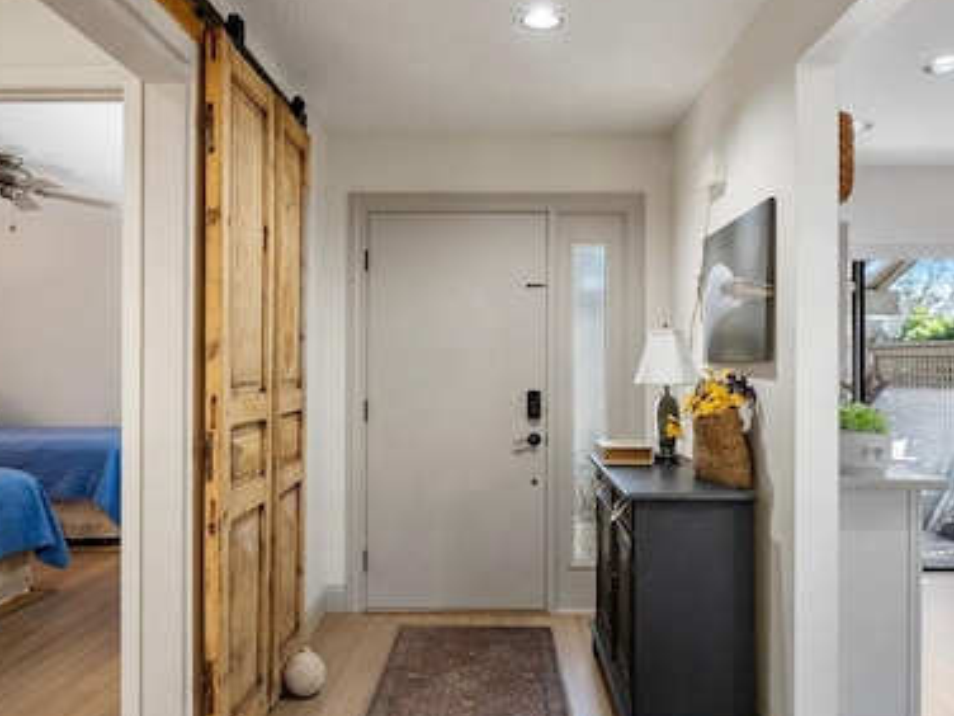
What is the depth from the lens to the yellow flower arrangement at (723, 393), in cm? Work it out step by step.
Edges: (682, 402), (755, 395)
True size parallel to the image plane ≈ 25.2 cm
Size in pixels = √((755 − 682)² + (402 − 395)²) = 73 px
Focal length ≈ 810 px
Distance = focal length × true size ÷ size in pixels = 810 × 25.2 ÷ 73 = 279.6 cm
